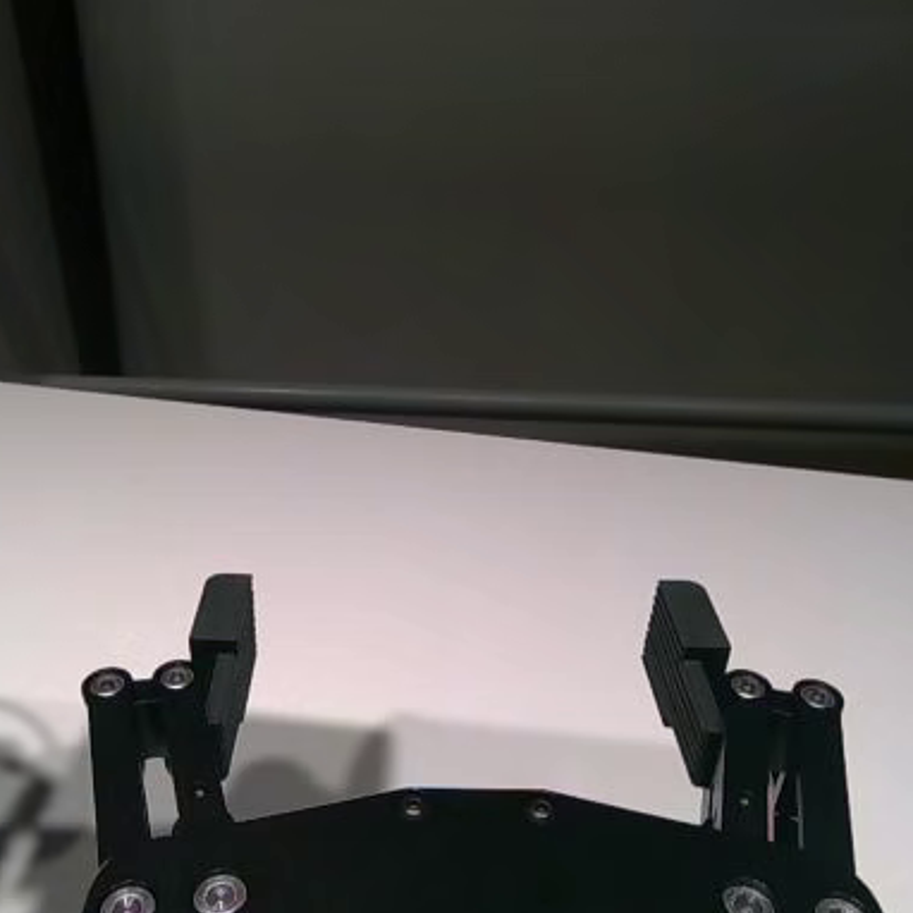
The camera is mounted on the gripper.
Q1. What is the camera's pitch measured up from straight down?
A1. About 61 deg.

